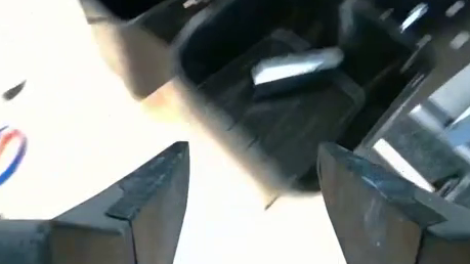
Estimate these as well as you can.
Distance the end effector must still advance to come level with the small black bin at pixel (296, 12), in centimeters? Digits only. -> 12.5
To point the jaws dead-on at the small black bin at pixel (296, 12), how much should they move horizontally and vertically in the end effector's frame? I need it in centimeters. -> right: 3.7; up: 3.1
